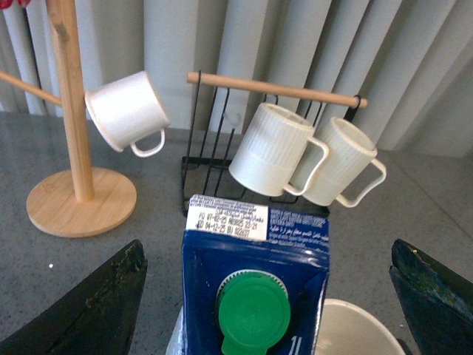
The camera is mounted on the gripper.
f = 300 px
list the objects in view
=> blue carton, white mugs, wooden mug stand, black wire rack with wooden bar, gripper fingers
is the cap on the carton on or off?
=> The cap is on.
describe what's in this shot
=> A dark two-fingered gripper is at a blue carton with a green cap, with white mugs, a black wire rack and a wooden mug stand on a grey surface behind it.
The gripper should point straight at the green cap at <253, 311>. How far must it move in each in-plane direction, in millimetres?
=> left by 2 mm, down by 34 mm
